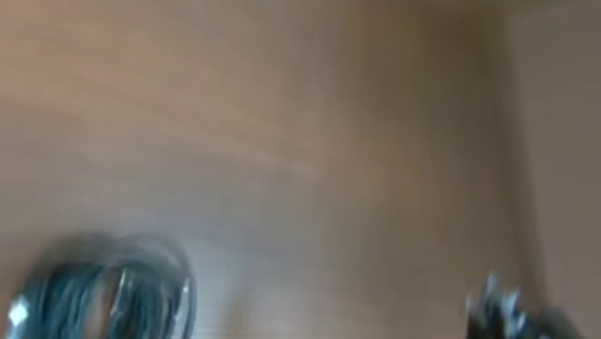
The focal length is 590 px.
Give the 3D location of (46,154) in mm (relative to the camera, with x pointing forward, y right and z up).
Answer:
(395, -180, 9)

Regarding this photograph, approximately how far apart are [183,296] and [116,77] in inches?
7.20

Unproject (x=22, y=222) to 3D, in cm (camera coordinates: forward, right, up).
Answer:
(37.2, -18.5, -3.6)

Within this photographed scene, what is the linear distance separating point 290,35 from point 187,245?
0.947 feet

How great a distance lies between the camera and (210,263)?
49.3 cm

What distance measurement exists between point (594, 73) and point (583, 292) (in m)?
0.34

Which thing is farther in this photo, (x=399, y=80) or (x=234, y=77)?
(x=399, y=80)

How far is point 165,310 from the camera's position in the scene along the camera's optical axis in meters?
0.45

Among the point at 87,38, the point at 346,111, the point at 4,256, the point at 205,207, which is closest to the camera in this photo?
the point at 4,256

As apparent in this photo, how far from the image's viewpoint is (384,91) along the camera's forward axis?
0.79 m

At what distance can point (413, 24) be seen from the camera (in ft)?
2.97

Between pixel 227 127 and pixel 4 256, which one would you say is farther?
pixel 227 127

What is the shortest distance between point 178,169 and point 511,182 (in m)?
0.70

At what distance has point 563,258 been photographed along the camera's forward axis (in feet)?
3.25

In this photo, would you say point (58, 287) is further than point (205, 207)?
No

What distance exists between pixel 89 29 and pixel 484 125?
72.0 centimetres

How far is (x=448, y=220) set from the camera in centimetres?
82.8

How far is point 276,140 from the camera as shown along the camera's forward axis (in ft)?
1.95

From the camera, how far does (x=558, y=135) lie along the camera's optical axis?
102.6 centimetres

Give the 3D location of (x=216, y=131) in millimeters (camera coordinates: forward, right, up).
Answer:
(533, -78, 35)

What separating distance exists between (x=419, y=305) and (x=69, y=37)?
0.50 meters

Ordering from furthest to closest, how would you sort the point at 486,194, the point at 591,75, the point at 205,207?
the point at 591,75 → the point at 486,194 → the point at 205,207

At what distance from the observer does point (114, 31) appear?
18.37 inches
